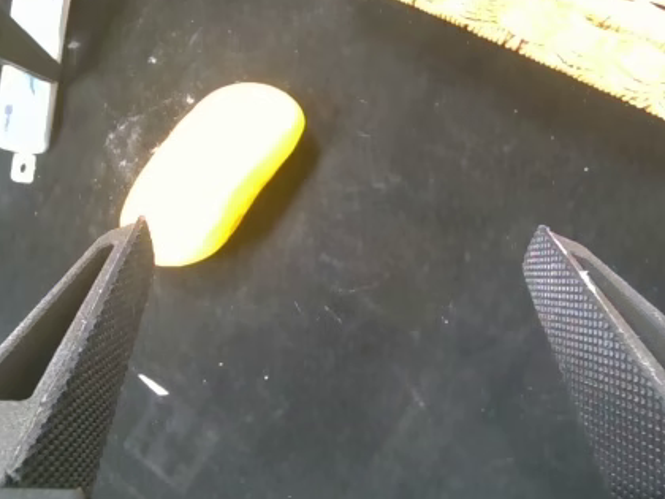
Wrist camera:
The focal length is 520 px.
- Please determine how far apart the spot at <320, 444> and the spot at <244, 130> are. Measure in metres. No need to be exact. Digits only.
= 0.18
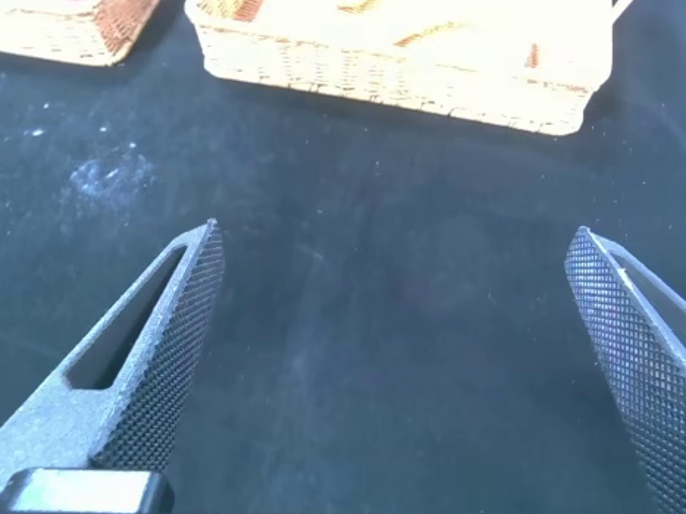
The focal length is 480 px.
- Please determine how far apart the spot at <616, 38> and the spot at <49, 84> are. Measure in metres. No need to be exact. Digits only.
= 0.62
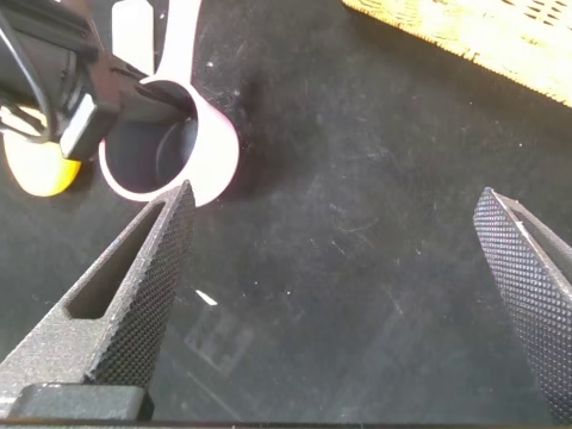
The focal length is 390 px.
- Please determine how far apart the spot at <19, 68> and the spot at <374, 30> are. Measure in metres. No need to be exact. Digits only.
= 0.24
